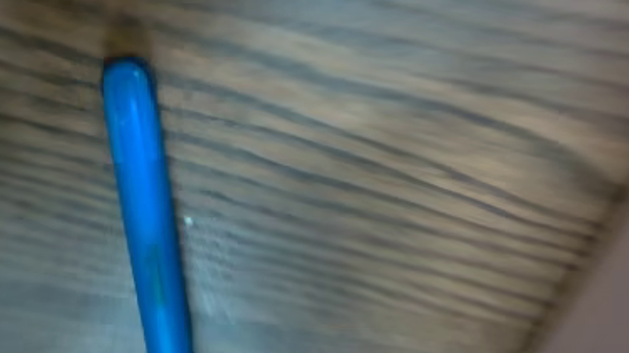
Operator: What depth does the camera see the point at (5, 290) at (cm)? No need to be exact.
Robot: 12 cm
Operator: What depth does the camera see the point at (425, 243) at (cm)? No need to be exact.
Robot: 14 cm
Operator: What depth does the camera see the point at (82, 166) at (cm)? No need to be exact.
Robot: 11 cm
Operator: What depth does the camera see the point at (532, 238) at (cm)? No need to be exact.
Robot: 15 cm
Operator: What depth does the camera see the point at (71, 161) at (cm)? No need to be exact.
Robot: 11 cm
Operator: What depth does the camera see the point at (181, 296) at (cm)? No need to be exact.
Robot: 12 cm
